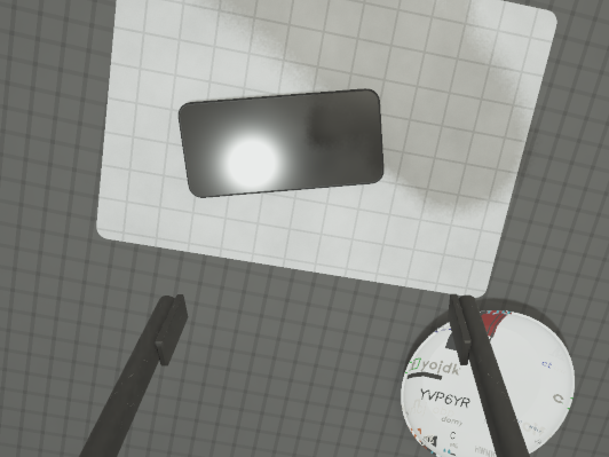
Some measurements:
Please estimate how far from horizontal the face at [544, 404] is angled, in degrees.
29
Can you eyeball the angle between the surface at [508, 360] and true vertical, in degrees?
90
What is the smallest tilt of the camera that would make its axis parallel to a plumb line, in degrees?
17
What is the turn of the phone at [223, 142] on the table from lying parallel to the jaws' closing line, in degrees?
4
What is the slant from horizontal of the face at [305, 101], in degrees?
2
